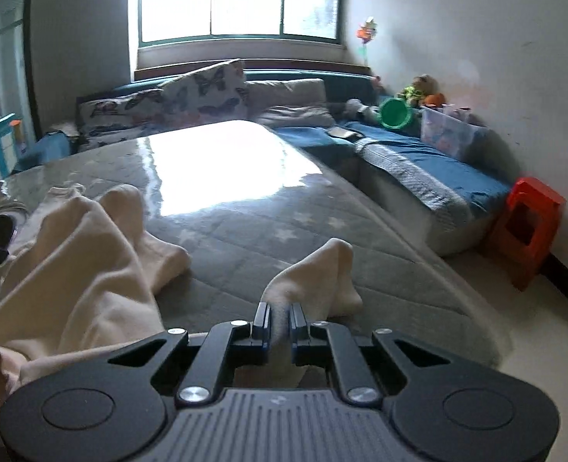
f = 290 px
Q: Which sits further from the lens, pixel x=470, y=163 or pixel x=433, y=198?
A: It would be pixel x=470, y=163.
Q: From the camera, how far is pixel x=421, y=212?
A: Around 1.30 m.
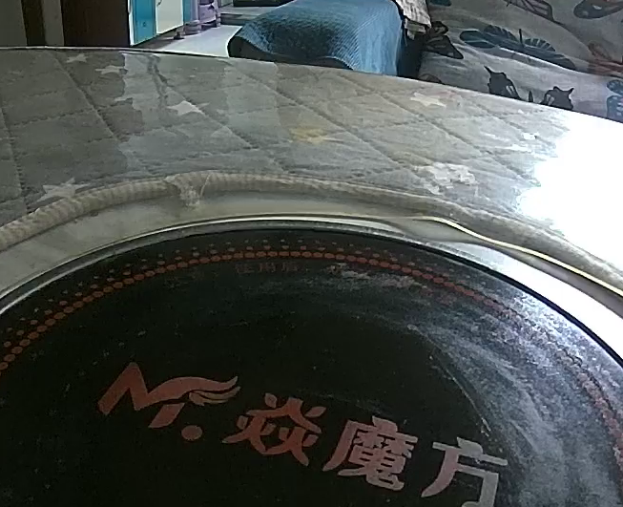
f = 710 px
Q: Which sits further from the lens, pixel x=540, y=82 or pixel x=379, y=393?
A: It would be pixel x=540, y=82.
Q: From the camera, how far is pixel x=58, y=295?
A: Around 0.25 m.
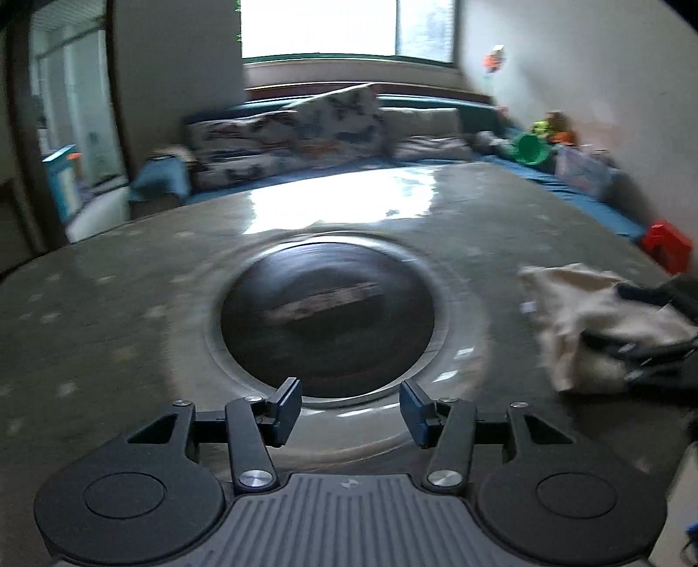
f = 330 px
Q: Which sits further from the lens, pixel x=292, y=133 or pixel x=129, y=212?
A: It would be pixel x=292, y=133.
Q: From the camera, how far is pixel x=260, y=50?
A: Around 1.98 m.
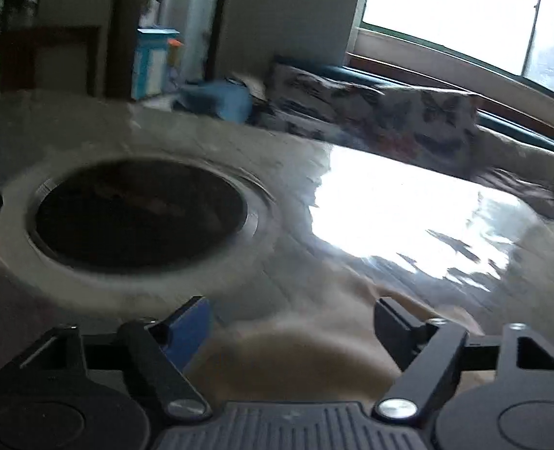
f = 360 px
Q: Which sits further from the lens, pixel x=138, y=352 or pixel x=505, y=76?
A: It would be pixel x=505, y=76.
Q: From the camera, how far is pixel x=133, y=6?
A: Around 2.15 m.
